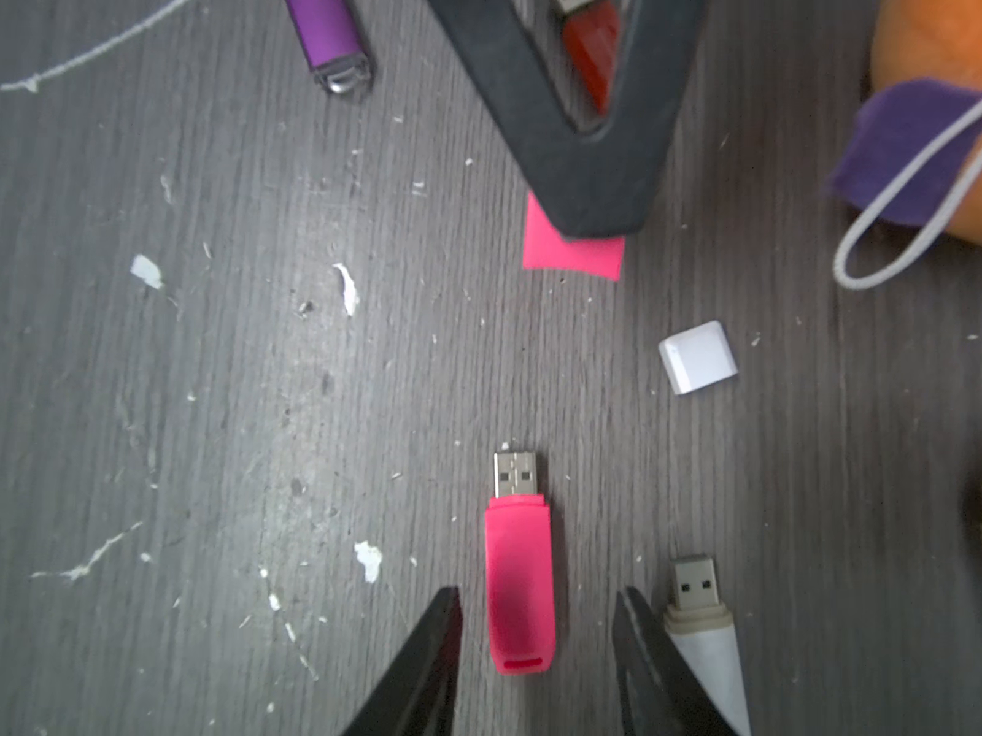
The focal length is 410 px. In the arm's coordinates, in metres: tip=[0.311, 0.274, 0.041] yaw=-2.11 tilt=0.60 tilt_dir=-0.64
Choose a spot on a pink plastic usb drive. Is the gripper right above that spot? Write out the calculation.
Pink plastic usb drive: at (520, 575)
Spot straight below the gripper: (544, 582)
Offset right in the picture ≈ -0.007 m
Offset up in the picture ≈ 0.002 m
Picture right, in the arm's axes = (cos(yaw), sin(yaw)) = (cos(-2.11), sin(-2.11)) = (-0.513, -0.858)
Picture up, in the arm's axes = (-sin(yaw), cos(yaw)) = (0.858, -0.513)
Move = offset right × picture right + offset up × picture up = -0.007 × (-0.513, -0.858) + 0.002 × (0.858, -0.513) = (0.005, 0.005) m
New position = tip + move = (0.311, 0.274) + (0.005, 0.005) = (0.316, 0.279) m
Distance to move = √(0.005² + 0.005²) = 0.007 m
Lined up (within 0.02 m)? 0.007 < 0.02, so yes
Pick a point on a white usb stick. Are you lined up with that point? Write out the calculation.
White usb stick: at (699, 613)
Spot straight below the gripper: (544, 582)
Offset right in the picture ≈ 0.044 m
Offset up in the picture ≈ -0.009 m
Picture right, in the arm's axes = (cos(yaw), sin(yaw)) = (cos(-2.11), sin(-2.11)) = (-0.513, -0.858)
Picture up, in the arm's axes = (-sin(yaw), cos(yaw)) = (0.858, -0.513)
Move = offset right × picture right + offset up × picture up = 0.044 × (-0.513, -0.858) + (-0.009) × (0.858, -0.513) = (-0.030, -0.033) m
New position = tip + move = (0.311, 0.274) + (-0.030, -0.033) = (0.281, 0.241) m
Distance to move = √((-0.030)² + (-0.033)²) = 0.045 m
Lined up (within 0.02 m)? 0.045 ≥ 0.02, so no
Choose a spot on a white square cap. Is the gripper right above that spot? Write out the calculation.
White square cap: at (699, 358)
Spot straight below the gripper: (544, 582)
Offset right in the picture ≈ 0.044 m
Offset up in the picture ≈ 0.058 m
Picture right, in the arm's axes = (cos(yaw), sin(yaw)) = (cos(-2.11), sin(-2.11)) = (-0.513, -0.858)
Picture up, in the arm's axes = (-sin(yaw), cos(yaw)) = (0.858, -0.513)
Move = offset right × picture right + offset up × picture up = 0.044 × (-0.513, -0.858) + 0.058 × (0.858, -0.513) = (0.027, -0.068) m
New position = tip + move = (0.311, 0.274) + (0.027, -0.068) = (0.338, 0.206) m
Distance to move = √(0.027² + (-0.068)²) = 0.073 m
Lined up (within 0.02 m)? 0.073 ≥ 0.02, so no
